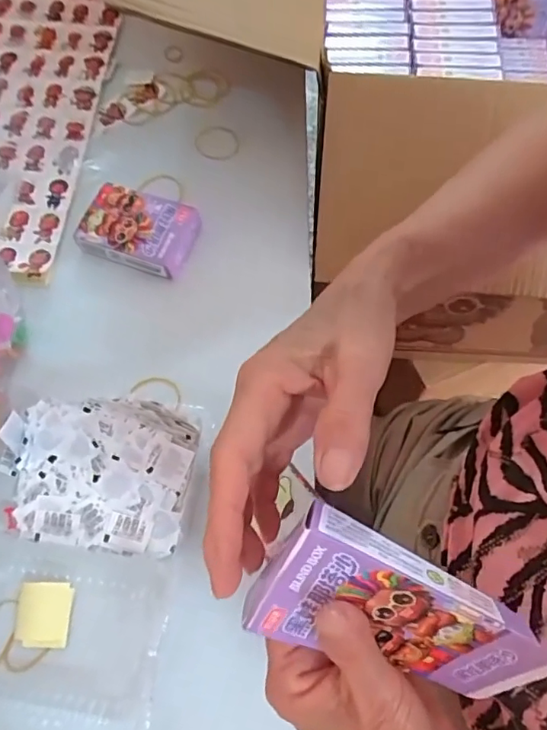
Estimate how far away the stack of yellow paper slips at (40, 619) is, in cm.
38.7
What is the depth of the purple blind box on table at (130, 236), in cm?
48.7
